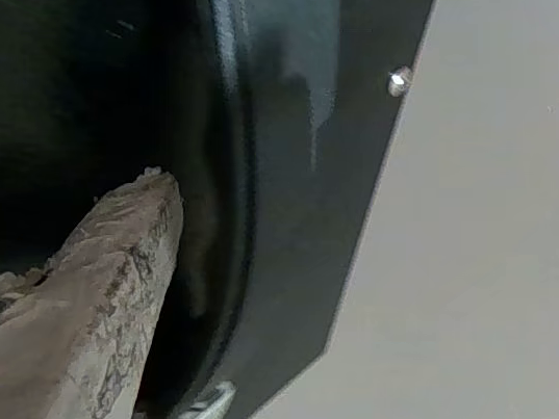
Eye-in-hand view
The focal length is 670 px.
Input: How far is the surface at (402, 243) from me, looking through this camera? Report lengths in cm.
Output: around 39.1 centimetres
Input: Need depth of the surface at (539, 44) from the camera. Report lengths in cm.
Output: around 35.7 centimetres
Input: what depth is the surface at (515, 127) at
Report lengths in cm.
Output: around 36.0 centimetres
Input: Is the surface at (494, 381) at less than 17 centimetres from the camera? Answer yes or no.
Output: no
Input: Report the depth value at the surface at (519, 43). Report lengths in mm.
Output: around 363 millimetres
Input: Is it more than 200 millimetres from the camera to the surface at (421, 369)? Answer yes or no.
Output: yes
